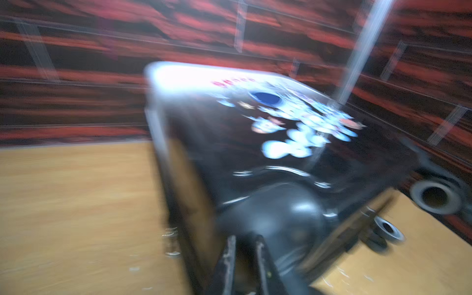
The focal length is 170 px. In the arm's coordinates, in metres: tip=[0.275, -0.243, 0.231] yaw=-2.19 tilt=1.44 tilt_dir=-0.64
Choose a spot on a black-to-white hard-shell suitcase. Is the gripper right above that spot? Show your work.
Black-to-white hard-shell suitcase: at (229, 142)
Where the gripper would land: (238, 240)
Offset right in the image ≈ -0.010 m
Offset up in the image ≈ 0.075 m
Image right, in the arm's axes = (cos(yaw), sin(yaw)) = (cos(-2.19), sin(-2.19)) = (-0.580, -0.814)
Image up, in the arm's axes = (-sin(yaw), cos(yaw)) = (0.814, -0.580)
Move = offset right × image right + offset up × image up = -0.010 × (-0.580, -0.814) + 0.075 × (0.814, -0.580) = (0.067, -0.035) m
New position = tip + move = (0.275, -0.243) + (0.067, -0.035) = (0.342, -0.278) m
Distance to move = √(0.067² + (-0.035)²) = 0.076 m
Lined up (within 0.02 m)? 0.076 ≥ 0.02, so no
